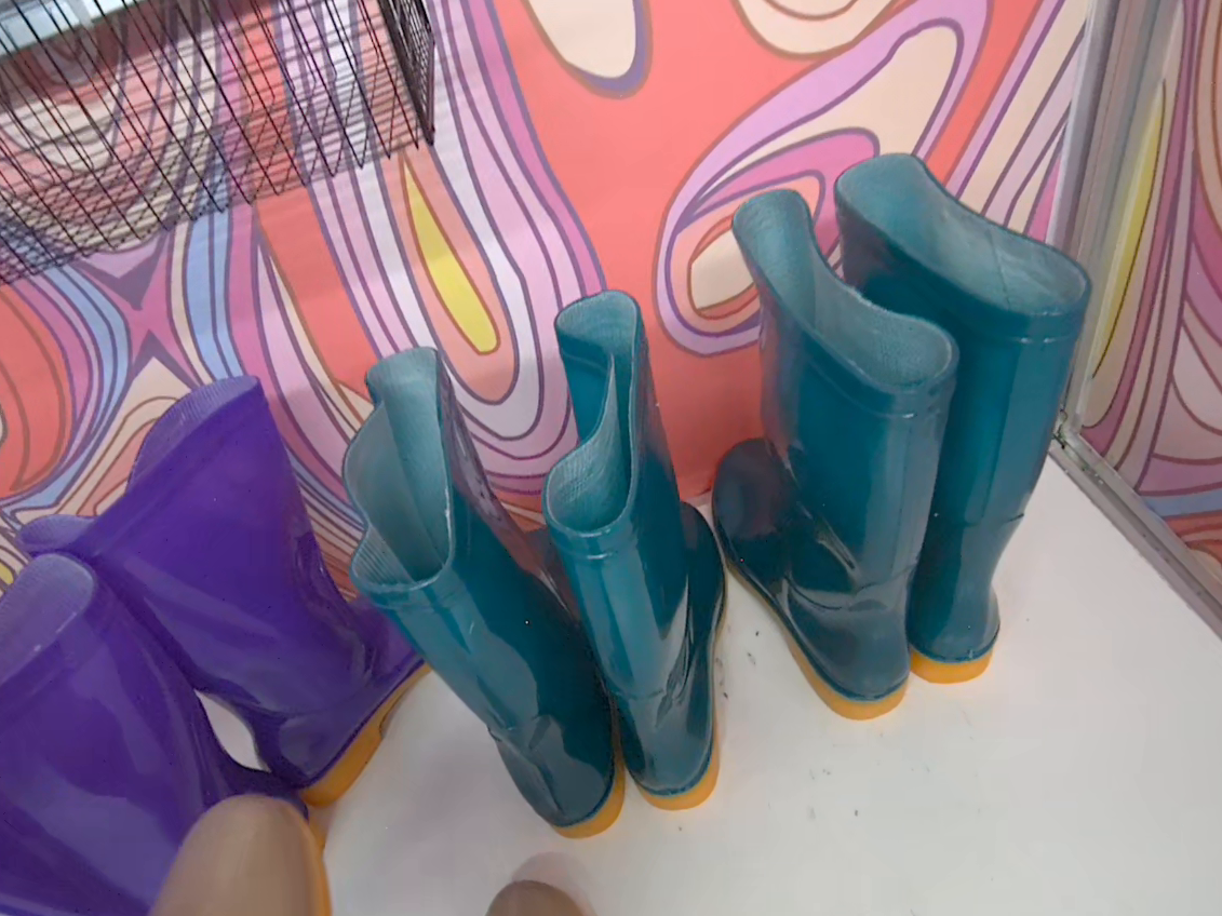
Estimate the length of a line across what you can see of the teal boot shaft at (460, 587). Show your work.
Real span ≈ 27.8 cm
Edges: (369, 418), (592, 831)
Apparent span = √((592 - 369)² + (831 - 418)²) = 469 px
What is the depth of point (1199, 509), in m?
0.52
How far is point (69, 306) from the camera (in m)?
0.52
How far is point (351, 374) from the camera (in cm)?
58.2
